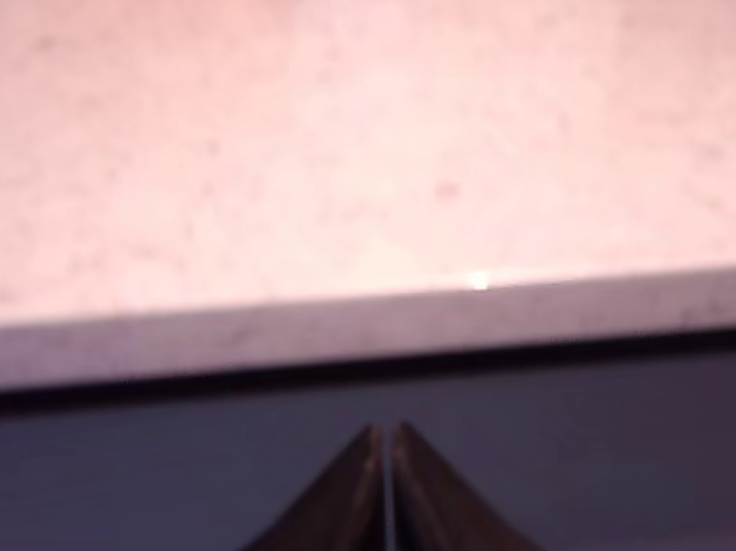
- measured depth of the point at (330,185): 25.9 cm.
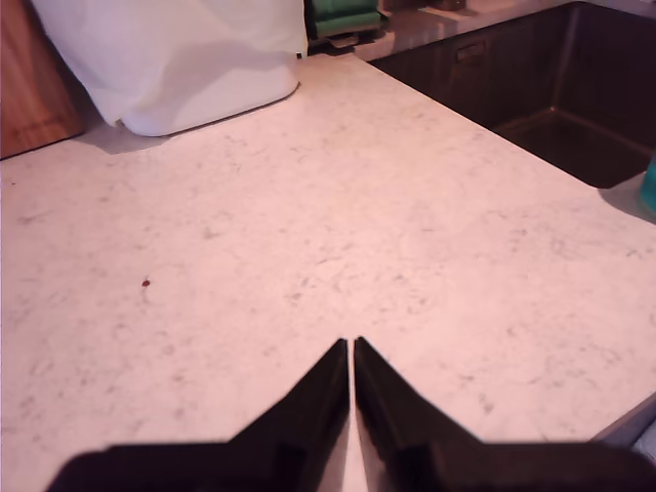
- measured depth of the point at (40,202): 40.4 cm.
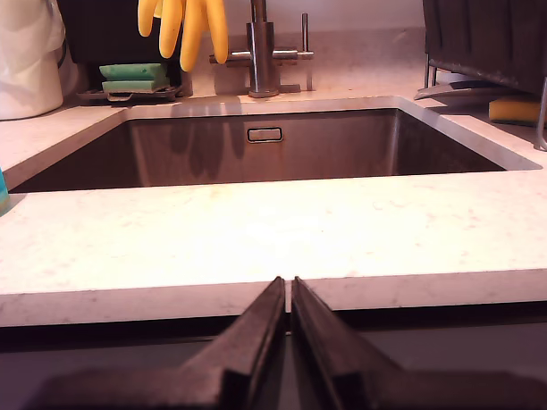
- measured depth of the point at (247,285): 17.7 cm.
